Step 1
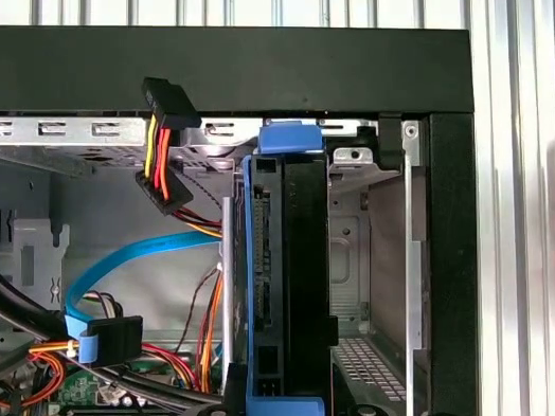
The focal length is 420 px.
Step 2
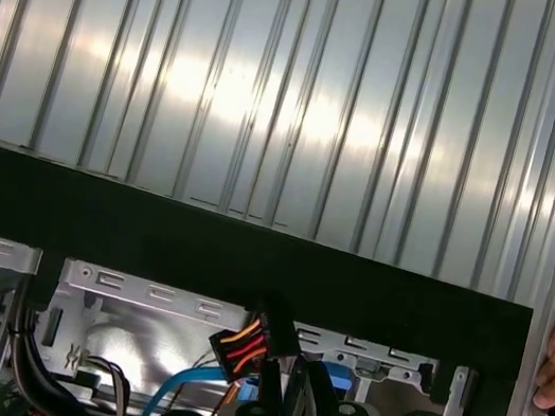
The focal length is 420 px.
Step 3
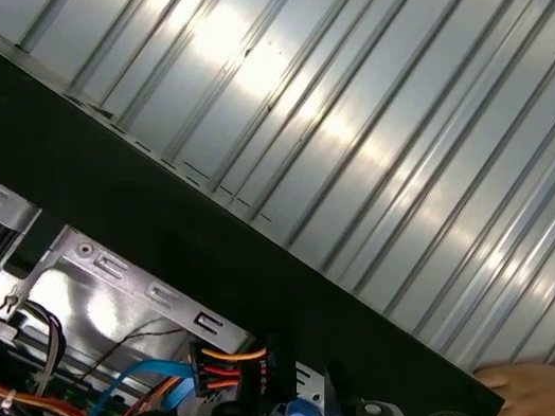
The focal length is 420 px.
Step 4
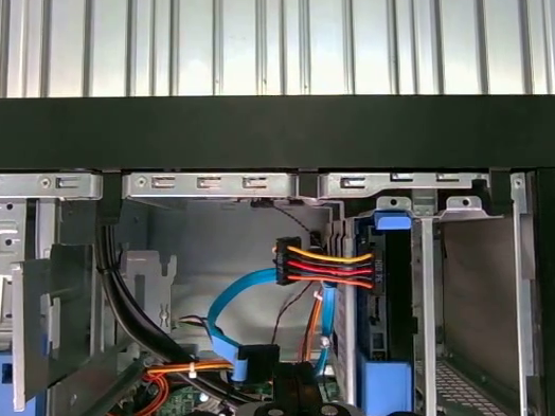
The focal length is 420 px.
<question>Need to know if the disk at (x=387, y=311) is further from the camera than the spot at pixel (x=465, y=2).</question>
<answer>no</answer>
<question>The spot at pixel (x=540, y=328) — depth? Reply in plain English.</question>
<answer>Roughly 192 mm.</answer>
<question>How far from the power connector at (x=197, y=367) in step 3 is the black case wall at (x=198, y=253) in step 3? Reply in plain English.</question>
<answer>Best guess: 55 mm.</answer>
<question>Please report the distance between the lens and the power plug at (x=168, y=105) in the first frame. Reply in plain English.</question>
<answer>Roughly 150 mm from the viewpoint.</answer>
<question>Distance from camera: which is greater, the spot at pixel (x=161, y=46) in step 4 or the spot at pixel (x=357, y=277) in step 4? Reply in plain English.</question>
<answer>The spot at pixel (x=161, y=46) in step 4 lies farther out.</answer>
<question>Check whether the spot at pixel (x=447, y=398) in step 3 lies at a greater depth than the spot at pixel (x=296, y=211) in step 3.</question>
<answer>no</answer>
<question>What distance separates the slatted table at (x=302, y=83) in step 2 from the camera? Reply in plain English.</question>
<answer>366 mm or so.</answer>
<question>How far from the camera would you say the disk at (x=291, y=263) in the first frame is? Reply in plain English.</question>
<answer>I'd say 123 mm.</answer>
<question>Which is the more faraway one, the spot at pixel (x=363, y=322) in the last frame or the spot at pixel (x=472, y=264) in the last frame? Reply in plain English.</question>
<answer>The more distant is the spot at pixel (x=472, y=264) in the last frame.</answer>
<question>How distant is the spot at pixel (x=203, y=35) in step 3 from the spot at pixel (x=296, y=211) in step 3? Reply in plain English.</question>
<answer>I'd say 156 mm.</answer>
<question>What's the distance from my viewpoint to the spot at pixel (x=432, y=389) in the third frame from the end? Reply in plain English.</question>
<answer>About 201 mm from the camera.</answer>
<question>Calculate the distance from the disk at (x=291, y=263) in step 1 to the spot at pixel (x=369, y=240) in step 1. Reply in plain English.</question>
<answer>Approximately 226 mm.</answer>
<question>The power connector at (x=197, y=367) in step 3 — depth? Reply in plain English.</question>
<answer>Looks like 178 mm.</answer>
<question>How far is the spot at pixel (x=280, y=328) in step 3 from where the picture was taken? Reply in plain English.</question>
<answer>Its depth is about 171 mm.</answer>
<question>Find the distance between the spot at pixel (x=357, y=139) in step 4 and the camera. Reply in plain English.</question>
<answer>Around 196 mm.</answer>
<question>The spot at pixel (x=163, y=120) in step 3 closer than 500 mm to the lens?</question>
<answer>yes</answer>
